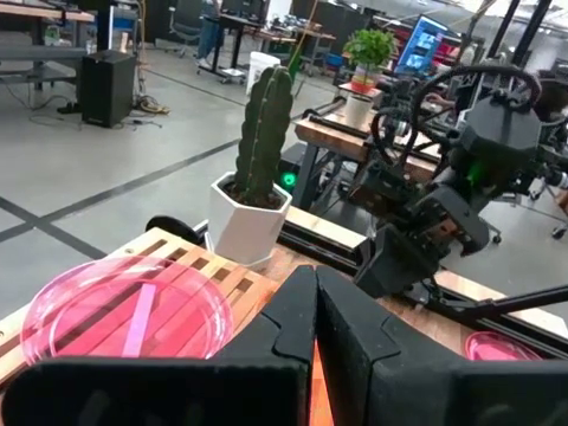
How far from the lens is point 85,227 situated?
2.14 m

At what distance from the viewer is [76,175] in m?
2.62

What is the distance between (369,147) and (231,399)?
1.81 metres

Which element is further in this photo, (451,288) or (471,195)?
(451,288)

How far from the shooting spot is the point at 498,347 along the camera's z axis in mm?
677

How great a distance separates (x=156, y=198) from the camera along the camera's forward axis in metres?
2.63

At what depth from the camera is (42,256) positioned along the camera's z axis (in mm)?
1861

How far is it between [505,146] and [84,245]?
2.10 metres

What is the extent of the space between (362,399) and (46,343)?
0.905ft

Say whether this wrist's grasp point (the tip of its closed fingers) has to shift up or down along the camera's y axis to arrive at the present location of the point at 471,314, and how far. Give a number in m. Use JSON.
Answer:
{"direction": "down", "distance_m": 0.171}

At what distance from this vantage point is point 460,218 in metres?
0.31

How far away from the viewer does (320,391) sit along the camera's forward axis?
0.996ft

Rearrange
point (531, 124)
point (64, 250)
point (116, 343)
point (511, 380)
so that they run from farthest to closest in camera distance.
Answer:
point (64, 250) > point (531, 124) > point (116, 343) > point (511, 380)

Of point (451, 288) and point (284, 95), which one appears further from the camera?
point (451, 288)

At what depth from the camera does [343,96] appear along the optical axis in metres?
2.17

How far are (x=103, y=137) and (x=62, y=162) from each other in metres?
0.62

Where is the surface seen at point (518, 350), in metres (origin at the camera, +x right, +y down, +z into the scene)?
(0.420, 0.247, 0.678)

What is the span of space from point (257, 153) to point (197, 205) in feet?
6.97

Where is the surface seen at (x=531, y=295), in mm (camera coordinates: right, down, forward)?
(436, 145, 667)

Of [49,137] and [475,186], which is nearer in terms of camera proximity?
[475,186]

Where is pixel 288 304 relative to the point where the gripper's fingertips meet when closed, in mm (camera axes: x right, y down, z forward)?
(-9, -1, -32)

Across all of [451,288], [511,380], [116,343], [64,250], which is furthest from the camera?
[64,250]

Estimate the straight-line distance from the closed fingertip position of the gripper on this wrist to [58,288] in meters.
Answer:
0.28

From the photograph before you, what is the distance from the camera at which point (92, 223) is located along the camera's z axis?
2.20 metres

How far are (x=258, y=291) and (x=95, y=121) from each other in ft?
12.08

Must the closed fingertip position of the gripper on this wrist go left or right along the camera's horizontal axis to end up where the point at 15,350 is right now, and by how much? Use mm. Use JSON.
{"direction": "left", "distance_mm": 201}

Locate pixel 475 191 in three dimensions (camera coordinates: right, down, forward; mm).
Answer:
(187, -21, 375)
